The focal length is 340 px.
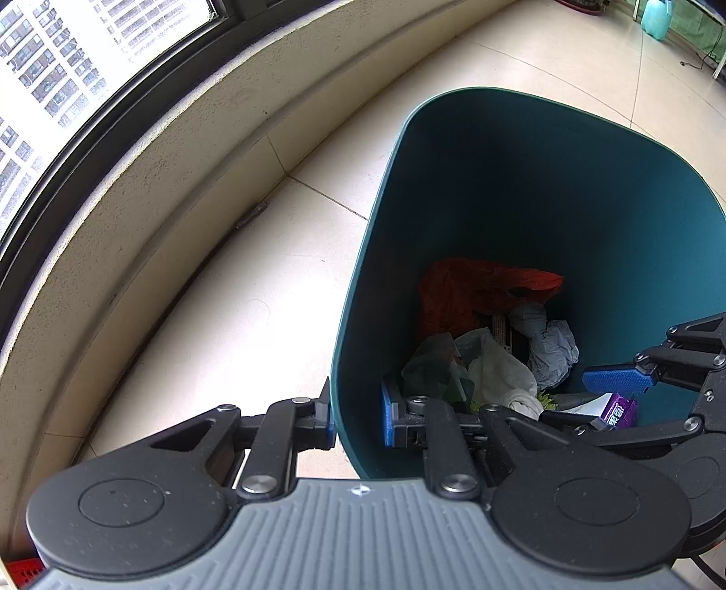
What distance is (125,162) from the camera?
0.291 metres

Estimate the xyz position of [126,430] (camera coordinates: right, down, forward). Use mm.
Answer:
(-354, 183, 395)

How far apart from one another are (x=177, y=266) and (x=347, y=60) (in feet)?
1.405

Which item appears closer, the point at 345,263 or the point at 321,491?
the point at 321,491

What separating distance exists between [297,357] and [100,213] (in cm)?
30.3

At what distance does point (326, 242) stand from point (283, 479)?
404 millimetres

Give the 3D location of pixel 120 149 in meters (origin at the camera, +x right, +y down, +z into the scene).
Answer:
(-0.288, -0.193, 0.291)

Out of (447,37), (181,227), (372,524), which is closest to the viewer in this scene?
(372,524)

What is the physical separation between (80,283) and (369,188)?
421 millimetres

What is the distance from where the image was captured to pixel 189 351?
0.421 meters

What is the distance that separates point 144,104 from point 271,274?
0.294 metres

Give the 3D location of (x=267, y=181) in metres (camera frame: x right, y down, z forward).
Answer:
(-0.139, -0.196, 0.472)

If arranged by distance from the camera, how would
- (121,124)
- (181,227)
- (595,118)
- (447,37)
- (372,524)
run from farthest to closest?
(447,37)
(181,227)
(121,124)
(595,118)
(372,524)

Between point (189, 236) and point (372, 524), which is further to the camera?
point (189, 236)

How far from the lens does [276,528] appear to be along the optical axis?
2.06 inches

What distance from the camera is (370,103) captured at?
53.5 centimetres

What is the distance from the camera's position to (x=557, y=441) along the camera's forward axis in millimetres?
80

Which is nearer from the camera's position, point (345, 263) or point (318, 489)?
point (318, 489)

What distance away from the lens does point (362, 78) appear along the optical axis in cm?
48.8

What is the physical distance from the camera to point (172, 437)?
8.4 centimetres

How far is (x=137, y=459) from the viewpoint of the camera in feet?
0.212

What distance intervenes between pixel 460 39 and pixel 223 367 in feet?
2.890

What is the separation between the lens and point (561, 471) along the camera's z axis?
0.203 ft
